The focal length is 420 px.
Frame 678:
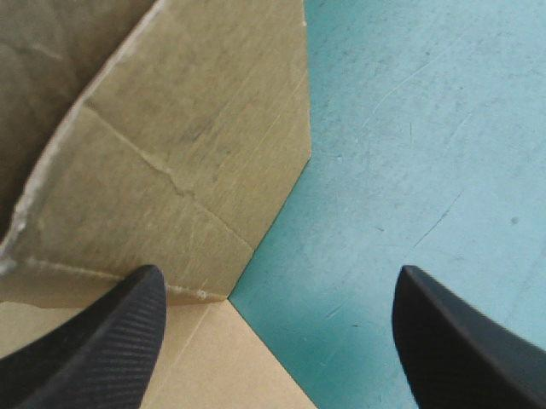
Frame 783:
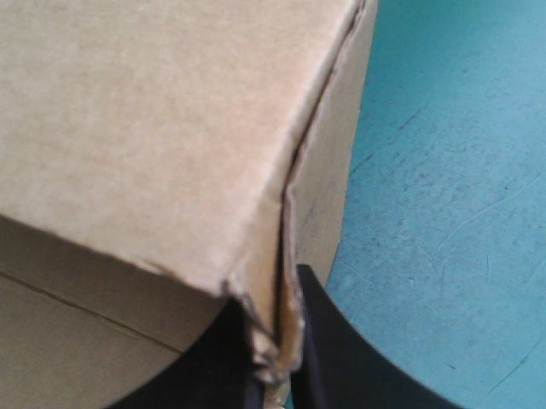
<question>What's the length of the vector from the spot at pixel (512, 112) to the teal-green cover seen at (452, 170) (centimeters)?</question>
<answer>7.1</answer>
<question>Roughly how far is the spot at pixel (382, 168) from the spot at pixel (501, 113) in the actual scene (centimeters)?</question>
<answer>10.1</answer>
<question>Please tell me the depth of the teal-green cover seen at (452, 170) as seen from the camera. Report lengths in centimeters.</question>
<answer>28.8</answer>
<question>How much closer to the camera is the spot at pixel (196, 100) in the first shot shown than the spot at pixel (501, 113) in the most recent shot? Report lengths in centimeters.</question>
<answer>19.9</answer>
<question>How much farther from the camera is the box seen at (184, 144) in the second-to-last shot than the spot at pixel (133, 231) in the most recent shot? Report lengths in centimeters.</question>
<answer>3.4</answer>
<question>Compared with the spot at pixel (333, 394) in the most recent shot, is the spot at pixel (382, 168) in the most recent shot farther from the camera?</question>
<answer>Yes</answer>
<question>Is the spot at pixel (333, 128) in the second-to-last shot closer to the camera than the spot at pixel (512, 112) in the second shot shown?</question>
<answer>Yes</answer>
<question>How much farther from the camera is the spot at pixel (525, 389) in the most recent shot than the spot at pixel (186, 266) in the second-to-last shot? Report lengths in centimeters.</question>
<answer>6.2</answer>
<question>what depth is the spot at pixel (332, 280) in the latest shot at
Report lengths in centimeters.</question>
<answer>25.4</answer>
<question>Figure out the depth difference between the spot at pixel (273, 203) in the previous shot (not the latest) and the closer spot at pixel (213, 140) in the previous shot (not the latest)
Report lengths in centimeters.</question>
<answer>10.0</answer>
